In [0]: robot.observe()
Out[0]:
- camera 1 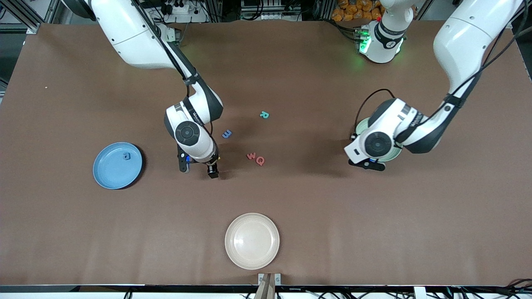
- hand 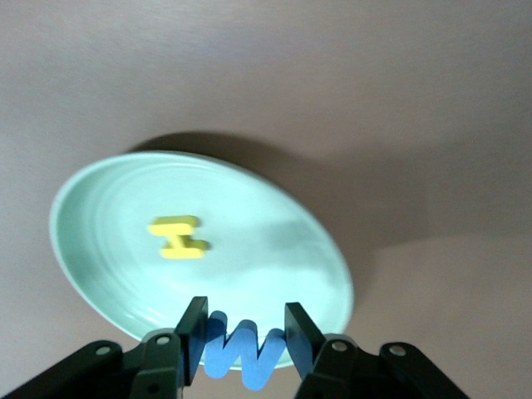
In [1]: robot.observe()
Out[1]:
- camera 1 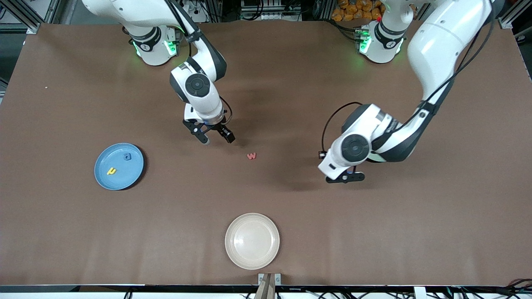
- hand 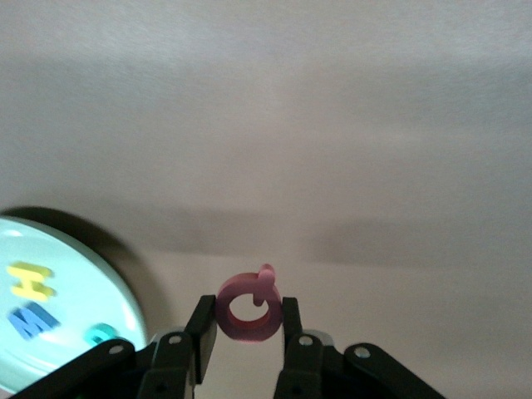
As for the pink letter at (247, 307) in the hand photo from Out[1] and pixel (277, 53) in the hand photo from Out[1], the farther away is the pink letter at (247, 307) in the hand photo from Out[1].
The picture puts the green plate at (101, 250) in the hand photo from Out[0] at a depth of 23.8 cm.
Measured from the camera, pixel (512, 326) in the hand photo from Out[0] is 22.0 cm away.
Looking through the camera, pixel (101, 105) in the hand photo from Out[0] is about 17.8 cm away.
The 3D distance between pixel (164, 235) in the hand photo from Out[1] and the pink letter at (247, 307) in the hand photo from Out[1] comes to 8.8 cm.
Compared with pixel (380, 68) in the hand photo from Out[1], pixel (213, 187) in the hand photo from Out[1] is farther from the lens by 4.1 cm.
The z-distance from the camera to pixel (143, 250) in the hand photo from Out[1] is 25.3 cm.
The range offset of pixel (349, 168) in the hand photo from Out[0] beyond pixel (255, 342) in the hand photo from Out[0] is 2.6 cm.
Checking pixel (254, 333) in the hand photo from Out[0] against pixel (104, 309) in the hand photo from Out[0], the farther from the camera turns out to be pixel (104, 309) in the hand photo from Out[0].
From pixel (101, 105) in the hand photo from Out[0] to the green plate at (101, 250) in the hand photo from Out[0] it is 11.2 cm.
